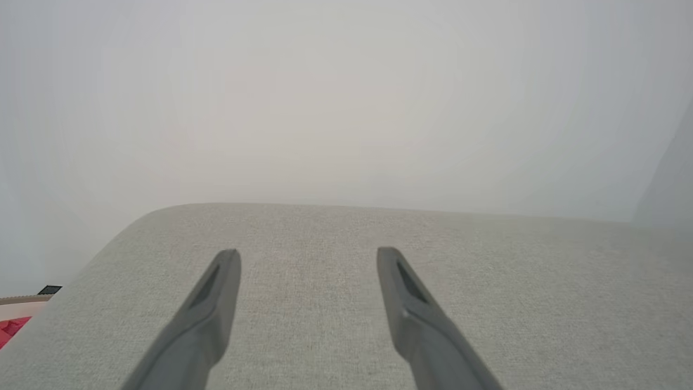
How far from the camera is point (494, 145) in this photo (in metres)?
0.551

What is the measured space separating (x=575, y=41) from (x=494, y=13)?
0.122 meters

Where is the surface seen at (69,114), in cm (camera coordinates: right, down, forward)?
(-42.5, -12.5, 48.5)

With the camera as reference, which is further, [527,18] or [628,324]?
[527,18]

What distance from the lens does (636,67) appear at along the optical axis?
512mm

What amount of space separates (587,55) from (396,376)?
0.509m

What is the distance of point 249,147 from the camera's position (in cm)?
52.6

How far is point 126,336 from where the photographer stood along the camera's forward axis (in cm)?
25.1

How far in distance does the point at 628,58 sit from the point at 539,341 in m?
0.459

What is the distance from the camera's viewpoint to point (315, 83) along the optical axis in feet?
1.621

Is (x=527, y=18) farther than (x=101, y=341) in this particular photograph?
Yes

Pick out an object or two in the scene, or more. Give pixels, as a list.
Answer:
- red cloth (7, 331)

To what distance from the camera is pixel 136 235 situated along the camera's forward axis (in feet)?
1.231

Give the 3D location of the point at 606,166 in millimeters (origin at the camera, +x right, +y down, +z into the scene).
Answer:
(412, -46, 578)

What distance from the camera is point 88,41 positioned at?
446 millimetres

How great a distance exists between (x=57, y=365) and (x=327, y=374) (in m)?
0.201

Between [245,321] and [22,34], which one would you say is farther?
[22,34]

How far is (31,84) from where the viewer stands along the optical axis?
460 mm
